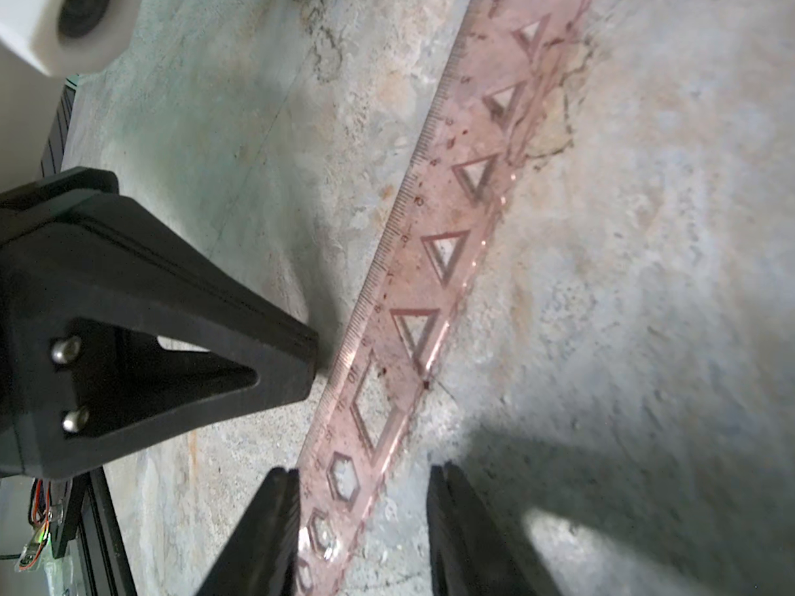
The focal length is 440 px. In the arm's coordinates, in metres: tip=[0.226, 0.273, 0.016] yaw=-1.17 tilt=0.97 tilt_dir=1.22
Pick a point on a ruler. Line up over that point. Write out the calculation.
Ruler: pixel (529, 4)
Where the gripper would land: (412, 468)
Error right in the image: about 0.035 m
Error up in the image: about 0.097 m
Image right, in the arm's axes = (cos(yaw), sin(yaw)) = (cos(-1.17), sin(-1.17)) = (0.390, -0.921)
Image up, in the arm's axes = (-sin(yaw), cos(yaw)) = (0.921, 0.390)
Move = error right * image right + error up * image up = 0.035 * (0.390, -0.921) + 0.097 * (0.921, 0.390) = (0.103, 0.006) m
New position = tip + move = (0.226, 0.273) + (0.103, 0.006) = (0.329, 0.279) m
Distance to move = sqrt(0.103^2 + 0.006^2) = 0.103 m
Lined up before the move (within 0.02 m)? 0.103 >= 0.02, so no
